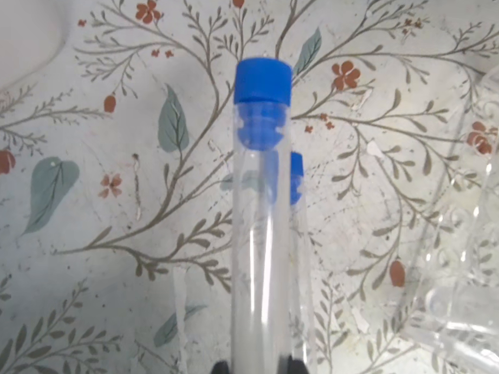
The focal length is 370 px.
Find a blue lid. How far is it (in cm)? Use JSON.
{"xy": [261, 75], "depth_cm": 9.2}
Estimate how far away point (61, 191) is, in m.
0.162
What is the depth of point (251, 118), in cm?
9.3
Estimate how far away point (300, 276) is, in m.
0.161
